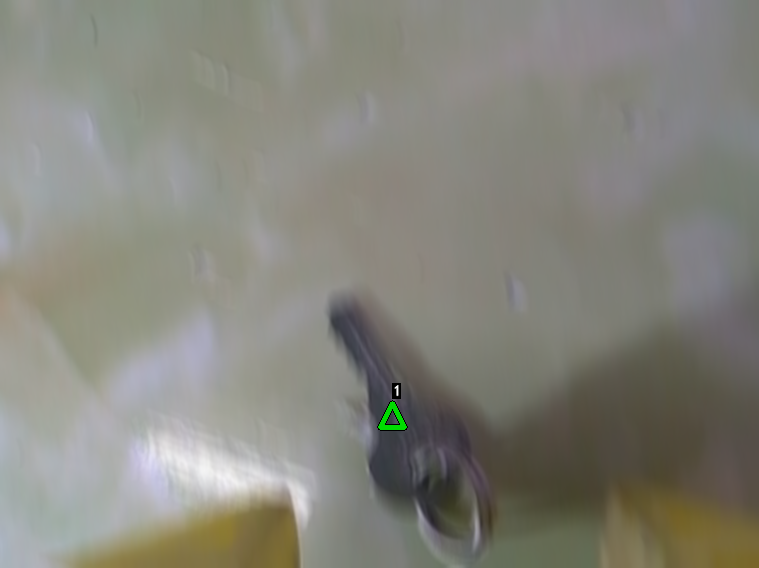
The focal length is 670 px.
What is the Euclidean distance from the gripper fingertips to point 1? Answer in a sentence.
The separation between the fingertips and point 1 measures 19 mm.
